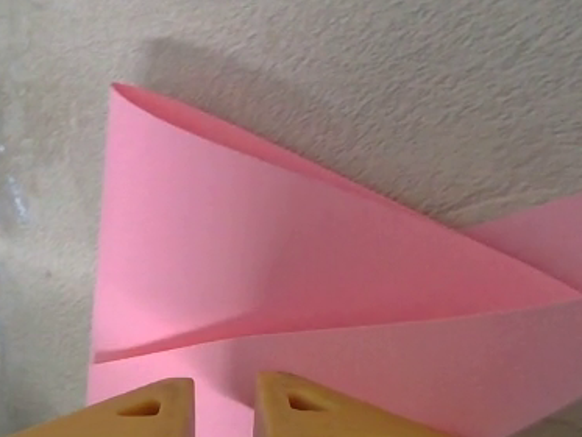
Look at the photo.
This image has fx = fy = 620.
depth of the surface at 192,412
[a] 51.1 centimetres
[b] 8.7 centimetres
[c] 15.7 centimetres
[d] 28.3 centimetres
b
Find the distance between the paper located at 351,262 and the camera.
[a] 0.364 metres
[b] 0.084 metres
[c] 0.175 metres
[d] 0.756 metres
b
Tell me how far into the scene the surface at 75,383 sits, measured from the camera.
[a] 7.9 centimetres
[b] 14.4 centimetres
b
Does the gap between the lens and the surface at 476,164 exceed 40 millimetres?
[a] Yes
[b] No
a
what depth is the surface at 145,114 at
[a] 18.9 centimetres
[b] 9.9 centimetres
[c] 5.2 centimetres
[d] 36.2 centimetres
b
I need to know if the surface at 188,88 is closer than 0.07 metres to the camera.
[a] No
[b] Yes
a
